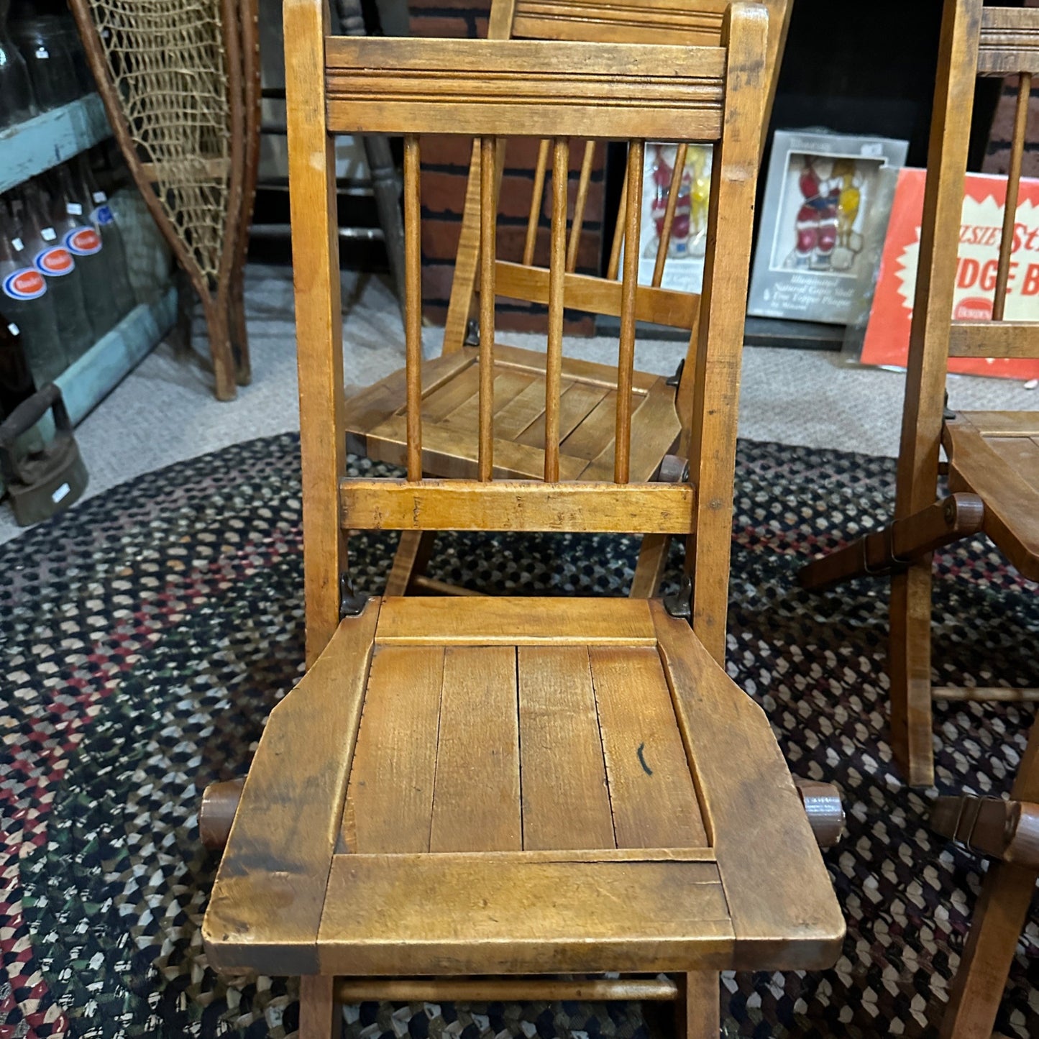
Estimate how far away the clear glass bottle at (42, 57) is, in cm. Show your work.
Edges: (32, 15), (65, 104)
Real size ~ 17.9 cm
Size in pixels = sqrt((65 - 32)**2 + (104 - 15)**2) = 95 px
Focal length ~ 920 px
Distance from the camera = focal length * real size / size in pixels = 920 * 17.9 / 95 = 173.3 cm
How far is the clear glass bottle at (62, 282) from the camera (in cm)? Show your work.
Edges: (26, 183), (85, 352)
Real size ~ 33.9 cm
Size in pixels = sqrt((85 - 26)**2 + (352 - 183)**2) = 179 px
Distance from the camera = focal length * real size / size in pixels = 920 * 33.9 / 179 = 174.2 cm
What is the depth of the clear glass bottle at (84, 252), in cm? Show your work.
Edges: (56, 167), (112, 328)
Real size ~ 34.9 cm
Size in pixels = sqrt((112 - 56)**2 + (328 - 167)**2) = 170 px
Distance from the camera = focal length * real size / size in pixels = 920 * 34.9 / 170 = 188.9 cm
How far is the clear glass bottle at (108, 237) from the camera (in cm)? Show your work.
Edges: (84, 153), (127, 314)
Real size ~ 37.0 cm
Size in pixels = sqrt((127 - 84)**2 + (314 - 153)**2) = 167 px
Distance from the camera = focal length * real size / size in pixels = 920 * 37.0 / 167 = 203.8 cm
